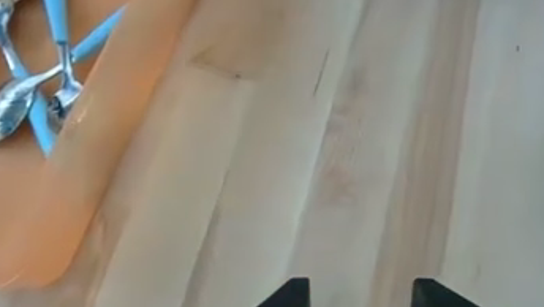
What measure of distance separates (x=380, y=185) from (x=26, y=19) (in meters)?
0.24

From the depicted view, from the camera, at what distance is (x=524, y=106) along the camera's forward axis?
11.33 inches

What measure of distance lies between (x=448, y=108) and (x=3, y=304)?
10.30 inches

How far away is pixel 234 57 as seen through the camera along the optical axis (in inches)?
12.39

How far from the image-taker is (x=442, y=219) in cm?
26.6

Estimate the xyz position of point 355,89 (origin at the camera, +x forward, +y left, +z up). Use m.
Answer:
(0.300, -0.049, 0.037)

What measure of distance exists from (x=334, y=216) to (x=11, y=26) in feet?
0.74

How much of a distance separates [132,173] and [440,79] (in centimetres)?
18.4

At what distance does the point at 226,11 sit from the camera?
0.33 meters

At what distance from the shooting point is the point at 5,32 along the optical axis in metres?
0.32

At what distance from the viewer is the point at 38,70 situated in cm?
31.8

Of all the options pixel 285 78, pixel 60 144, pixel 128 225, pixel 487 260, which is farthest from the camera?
pixel 285 78

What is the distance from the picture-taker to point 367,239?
0.27m

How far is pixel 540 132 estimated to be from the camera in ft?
0.92

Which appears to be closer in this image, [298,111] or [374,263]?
[374,263]

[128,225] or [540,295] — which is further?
[128,225]

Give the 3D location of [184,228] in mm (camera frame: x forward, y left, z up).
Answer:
(276, 46, -41)

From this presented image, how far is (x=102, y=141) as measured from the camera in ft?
0.88

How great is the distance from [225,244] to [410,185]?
0.10 m

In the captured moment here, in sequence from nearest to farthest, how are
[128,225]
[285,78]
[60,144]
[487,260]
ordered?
[60,144], [487,260], [128,225], [285,78]

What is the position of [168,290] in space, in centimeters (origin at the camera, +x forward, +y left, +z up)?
(26.3, 5.3, -7.1)
